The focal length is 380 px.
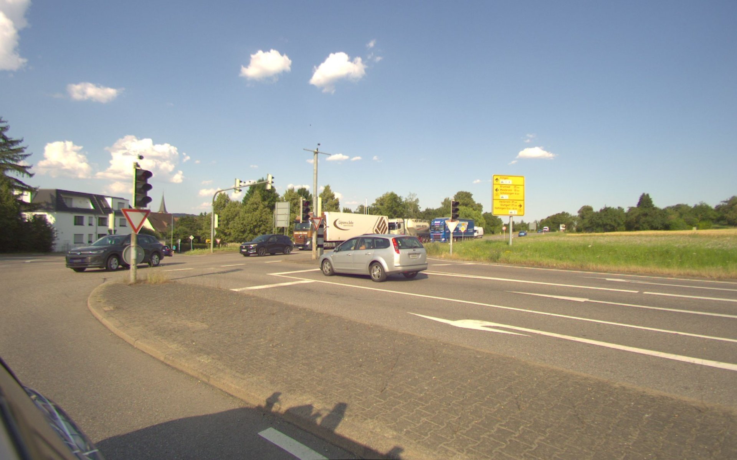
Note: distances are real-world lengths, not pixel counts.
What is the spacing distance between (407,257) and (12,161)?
6358 centimetres

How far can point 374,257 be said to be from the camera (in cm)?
1209

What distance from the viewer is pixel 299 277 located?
46.4 ft

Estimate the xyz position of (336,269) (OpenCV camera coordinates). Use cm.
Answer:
(-94, 139, 1355)

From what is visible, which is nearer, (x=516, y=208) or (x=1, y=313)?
(x=1, y=313)

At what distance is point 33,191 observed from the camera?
167ft

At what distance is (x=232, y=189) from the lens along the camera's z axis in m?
32.2

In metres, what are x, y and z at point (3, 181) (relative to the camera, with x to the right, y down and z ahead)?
(-42.00, -5.40, 44.75)

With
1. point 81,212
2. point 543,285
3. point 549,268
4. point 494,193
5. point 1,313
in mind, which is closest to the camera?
point 1,313

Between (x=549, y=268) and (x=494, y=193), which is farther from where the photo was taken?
(x=494, y=193)

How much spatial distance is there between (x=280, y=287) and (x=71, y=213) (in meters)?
67.7

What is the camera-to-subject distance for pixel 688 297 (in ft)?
28.7

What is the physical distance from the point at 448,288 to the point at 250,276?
7699 mm

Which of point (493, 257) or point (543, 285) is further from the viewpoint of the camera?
point (493, 257)

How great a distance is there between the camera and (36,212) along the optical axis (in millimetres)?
50360

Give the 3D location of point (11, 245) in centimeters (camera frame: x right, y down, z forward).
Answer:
(-4474, 213, 4881)

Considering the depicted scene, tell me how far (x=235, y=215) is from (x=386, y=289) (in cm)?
5787

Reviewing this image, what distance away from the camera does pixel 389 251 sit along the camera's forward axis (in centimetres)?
1176

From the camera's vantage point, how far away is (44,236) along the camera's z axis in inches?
2116

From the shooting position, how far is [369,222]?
48101 mm

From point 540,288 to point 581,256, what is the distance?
8.59 meters

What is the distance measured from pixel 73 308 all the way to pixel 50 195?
226ft

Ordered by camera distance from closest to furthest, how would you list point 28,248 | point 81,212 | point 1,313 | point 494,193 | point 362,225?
point 1,313
point 494,193
point 362,225
point 28,248
point 81,212
